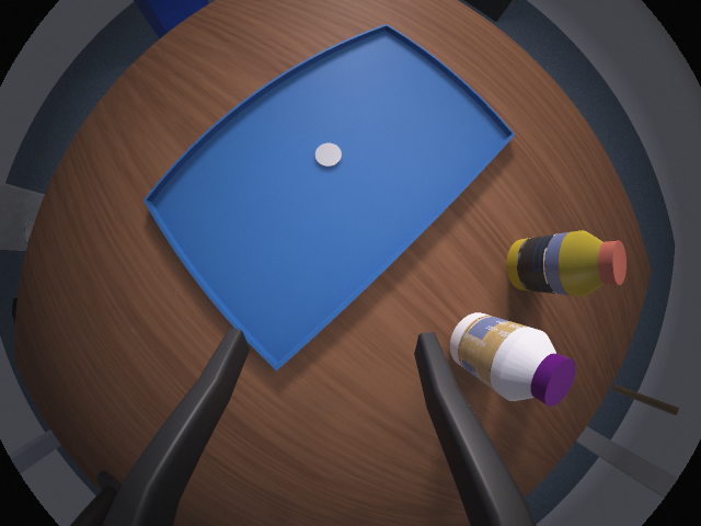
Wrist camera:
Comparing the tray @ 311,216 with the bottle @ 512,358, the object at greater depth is the tray.
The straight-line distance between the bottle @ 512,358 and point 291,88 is 275 mm.
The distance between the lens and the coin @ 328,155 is 181 mm.
